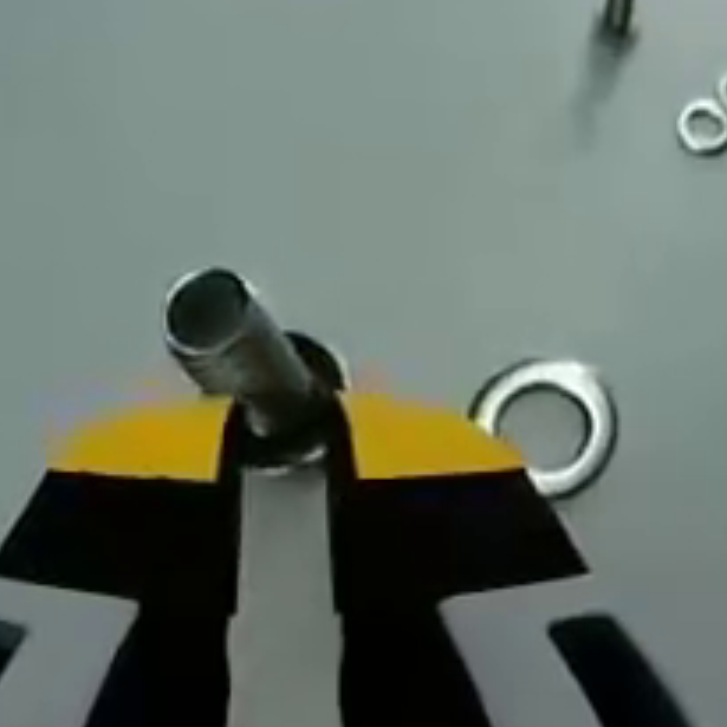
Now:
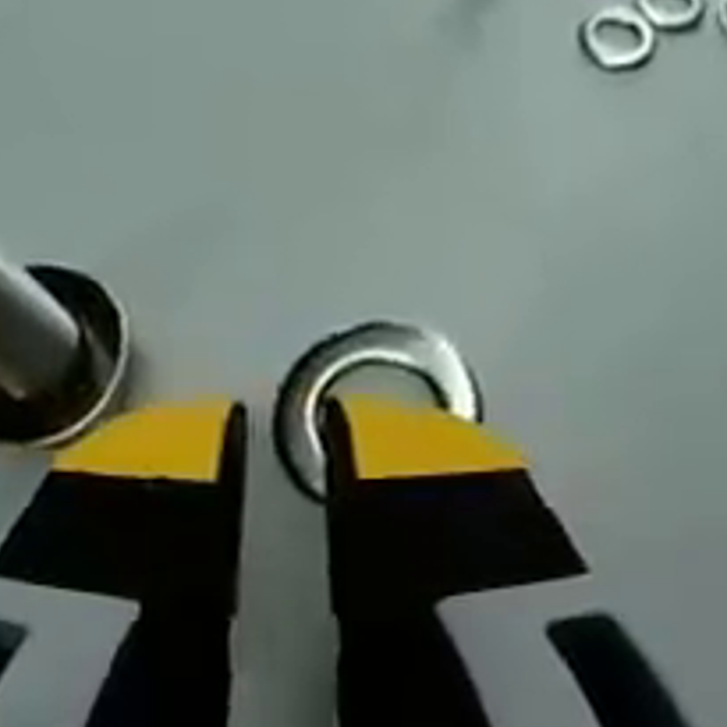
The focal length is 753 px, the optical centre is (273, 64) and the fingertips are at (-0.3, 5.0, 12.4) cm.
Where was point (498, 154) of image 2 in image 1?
[617, 227]
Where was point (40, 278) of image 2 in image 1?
[294, 344]
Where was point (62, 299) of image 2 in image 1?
[304, 359]
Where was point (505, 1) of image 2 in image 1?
[614, 95]
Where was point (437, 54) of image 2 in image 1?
[559, 144]
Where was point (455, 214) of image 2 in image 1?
[587, 276]
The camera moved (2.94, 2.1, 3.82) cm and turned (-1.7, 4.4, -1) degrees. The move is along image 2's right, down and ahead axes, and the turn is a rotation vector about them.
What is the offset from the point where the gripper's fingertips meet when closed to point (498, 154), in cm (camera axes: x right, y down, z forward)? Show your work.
Same point in image 1: (617, 227)
Lens distortion: too large to triangulate
Estimated depth ≈ 15.4 cm
Right of the camera ≈ 4.8 cm
Down from the camera ≈ 1.9 cm
From the fingertips = (right, down, depth) - fingertips = (4.8, 1.9, 15.4) - (-0.3, 5.0, 12.4) = (5.1, -3.1, 3.0) cm
Would closing now pinch that exact spot? no
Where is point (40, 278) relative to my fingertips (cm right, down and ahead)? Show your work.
Same point in image 1: (294, 344)
Lens distortion: too large to triangulate
Estimated depth ≈ 13.4 cm
Right of the camera ≈ -4.4 cm
Down from the camera ≈ 4.1 cm
From the fingertips = (right, down, depth) - fingertips = (-4.4, 4.1, 13.4) - (-0.3, 5.0, 12.4) = (-4.1, -0.9, 1.0) cm
Would closing now pinch that exact spot? maybe
